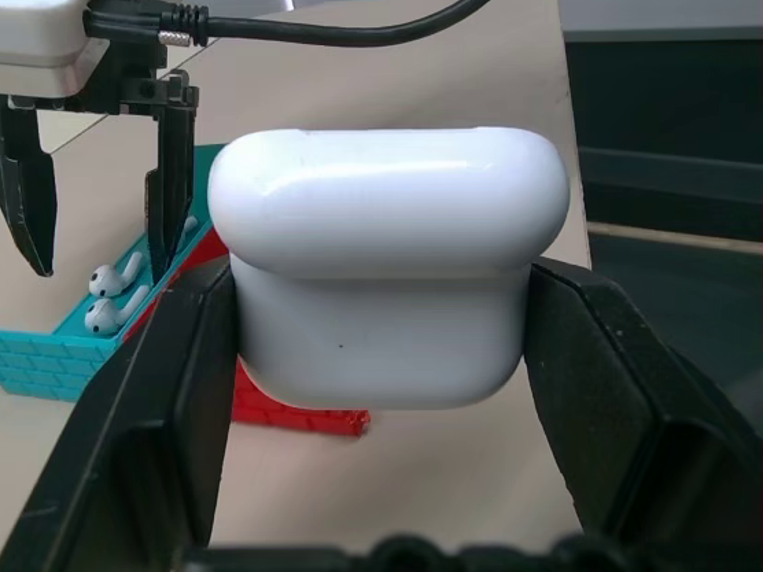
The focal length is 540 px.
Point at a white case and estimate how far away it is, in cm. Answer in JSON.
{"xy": [387, 264], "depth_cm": 7.2}
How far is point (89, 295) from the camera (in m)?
0.221
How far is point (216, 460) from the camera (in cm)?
7.8
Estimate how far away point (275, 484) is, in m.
0.138
